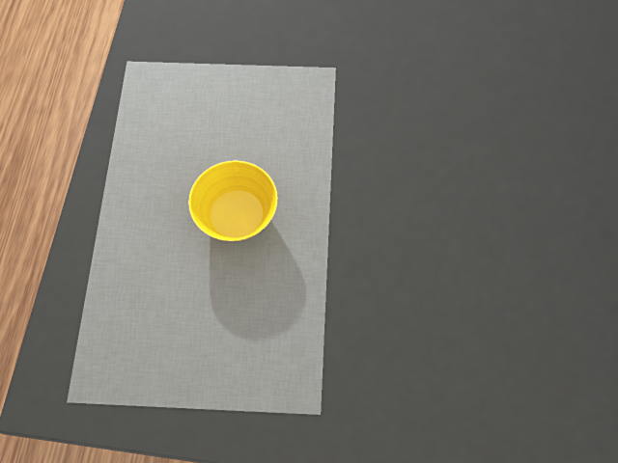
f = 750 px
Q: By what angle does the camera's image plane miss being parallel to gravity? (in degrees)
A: 67 degrees
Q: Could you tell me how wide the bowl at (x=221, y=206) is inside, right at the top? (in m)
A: 0.113 meters
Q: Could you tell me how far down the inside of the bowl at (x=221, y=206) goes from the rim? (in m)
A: 0.045 meters
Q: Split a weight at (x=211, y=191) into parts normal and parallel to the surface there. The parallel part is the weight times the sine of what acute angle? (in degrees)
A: 62 degrees
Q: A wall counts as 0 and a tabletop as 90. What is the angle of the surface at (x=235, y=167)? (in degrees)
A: 21 degrees
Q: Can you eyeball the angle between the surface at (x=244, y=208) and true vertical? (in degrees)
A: 90 degrees
